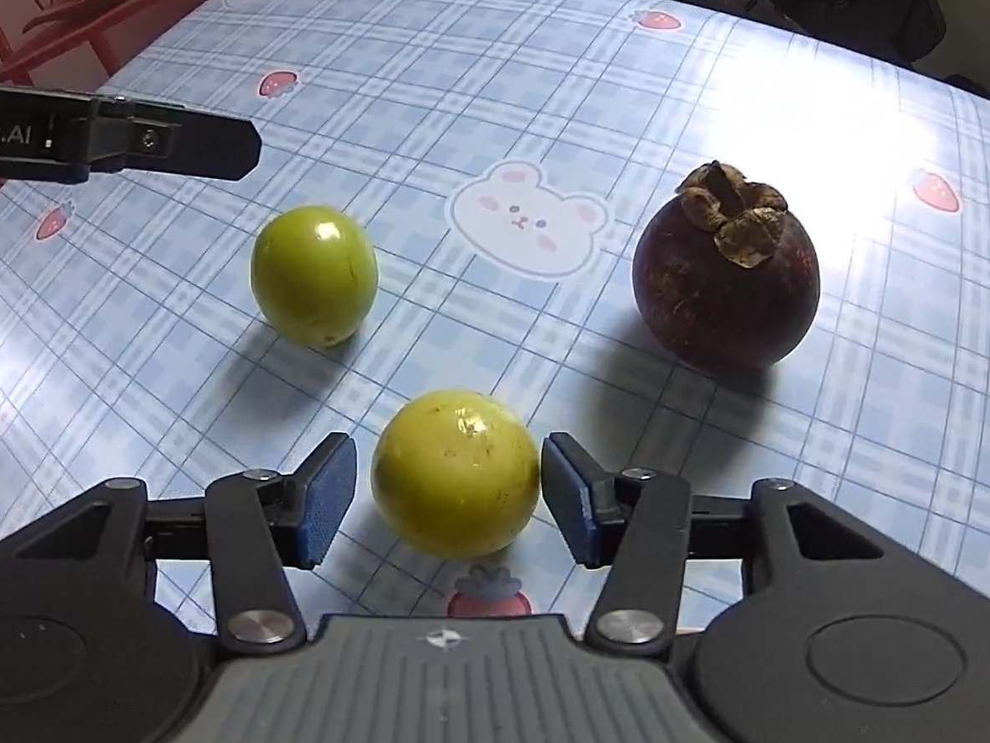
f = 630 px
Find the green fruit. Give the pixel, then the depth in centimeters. (315, 276), 20.4 cm
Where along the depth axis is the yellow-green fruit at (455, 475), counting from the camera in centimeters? 15.2
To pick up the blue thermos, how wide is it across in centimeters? Not visible
